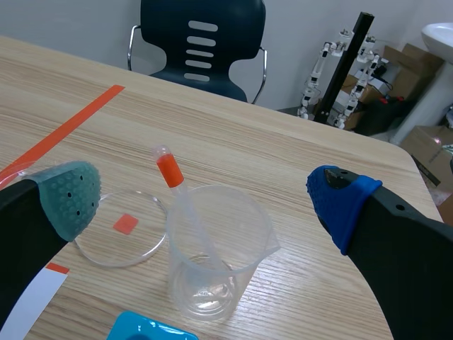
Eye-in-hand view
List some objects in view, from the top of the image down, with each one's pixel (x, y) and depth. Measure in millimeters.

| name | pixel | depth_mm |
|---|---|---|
| dark blue chair | [200, 40] | 1071 |
| cardboard box | [419, 67] | 1688 |
| cardboard box | [370, 94] | 1793 |
| plastic dropper pipette | [164, 159] | 186 |
| cardboard box | [434, 163] | 1567 |
| blue plastic object | [340, 210] | 98 |
| clear petri dish | [127, 227] | 287 |

